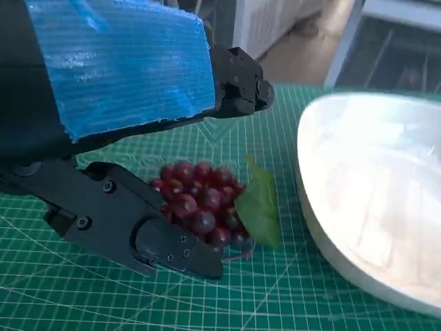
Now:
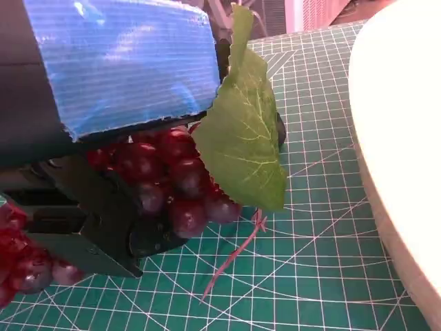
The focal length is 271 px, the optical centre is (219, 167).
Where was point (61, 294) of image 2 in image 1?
hidden
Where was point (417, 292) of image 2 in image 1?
[315, 231]
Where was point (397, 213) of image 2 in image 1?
[312, 203]
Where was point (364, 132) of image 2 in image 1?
[303, 169]
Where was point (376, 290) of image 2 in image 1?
[297, 240]
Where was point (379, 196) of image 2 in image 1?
[307, 197]
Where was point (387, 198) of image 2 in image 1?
[309, 198]
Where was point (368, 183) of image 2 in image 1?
[303, 192]
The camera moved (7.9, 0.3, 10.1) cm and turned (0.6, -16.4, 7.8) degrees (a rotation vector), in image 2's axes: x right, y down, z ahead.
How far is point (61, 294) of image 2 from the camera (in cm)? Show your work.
Same point in image 1: hidden, so can't triangulate
Estimated depth ≈ 13.9 cm
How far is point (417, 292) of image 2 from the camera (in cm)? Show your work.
Same point in image 1: (315, 231)
Lens distortion: small
With the camera's turn undone = (315, 231) rotated by (-0.6, 16.4, -7.8) degrees = (426, 223)
Parallax in y = 223 - 292 = -69 px
Pixels from centre = 223 - 167 = 56 px
Depth = (focal length * move down - pixels from centre * move ahead) / parallax = (271 * 0.3 - 56 * 10.1) / (-69) = (81.3 - 565.6) / (-69) = -484.3 / (-69) = 7.0 cm
